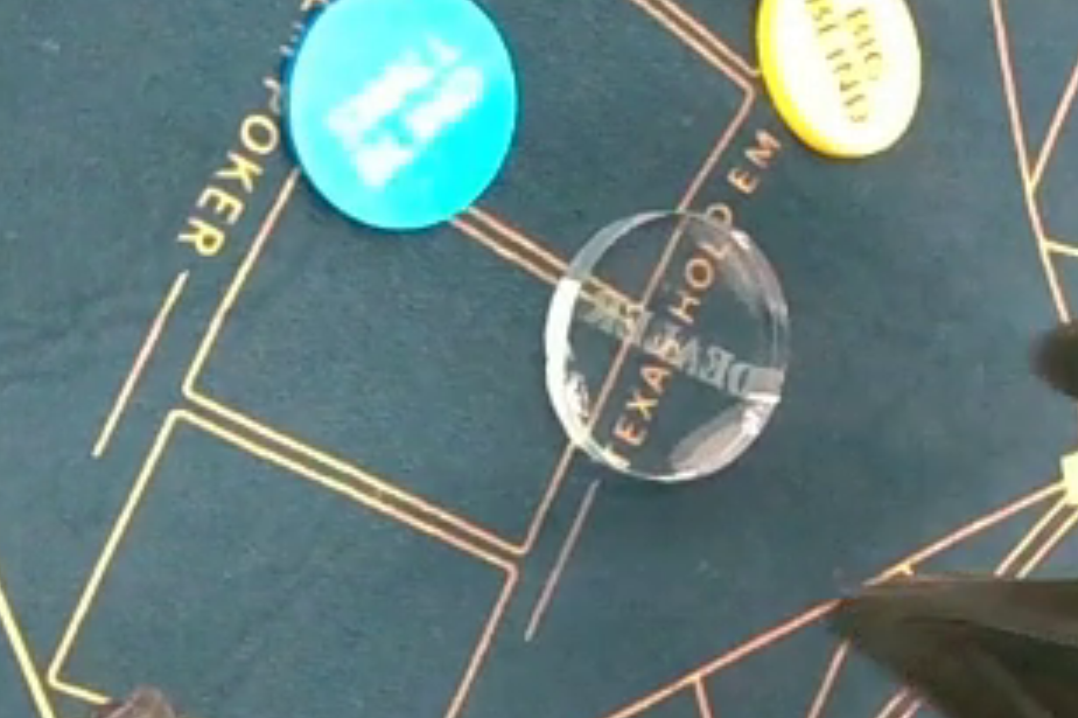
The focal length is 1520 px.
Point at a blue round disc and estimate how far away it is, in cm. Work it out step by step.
Pixel: (400, 85)
Edges: (285, 103), (516, 103)
Span in the image = 516 − 285 = 231 px
Real span ≈ 5.0 cm
Distance from the camera = focal length × real span ÷ span in the image = 1520 × 5.0 ÷ 231 = 32.9 cm
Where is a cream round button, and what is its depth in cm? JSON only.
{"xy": [834, 15], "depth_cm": 36.6}
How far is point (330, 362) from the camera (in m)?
0.318
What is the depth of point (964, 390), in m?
0.416
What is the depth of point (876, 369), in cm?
39.8
